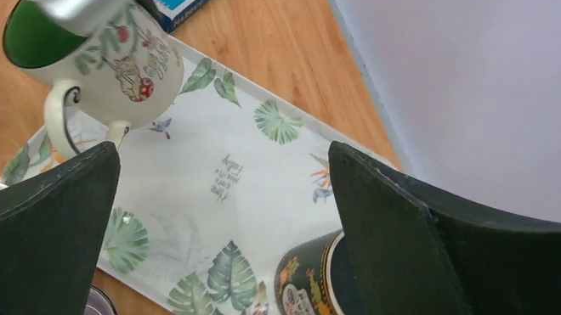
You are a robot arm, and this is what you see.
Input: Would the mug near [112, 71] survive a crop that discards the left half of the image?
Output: no
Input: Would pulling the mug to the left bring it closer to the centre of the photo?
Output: no
